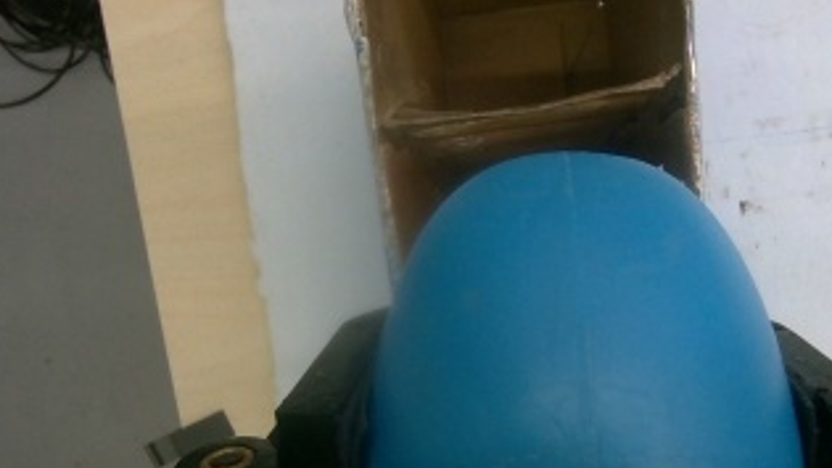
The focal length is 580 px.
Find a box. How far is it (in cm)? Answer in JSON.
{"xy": [508, 75], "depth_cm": 33.8}
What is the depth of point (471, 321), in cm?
7.6
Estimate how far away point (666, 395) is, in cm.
7.0
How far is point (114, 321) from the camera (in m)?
1.079
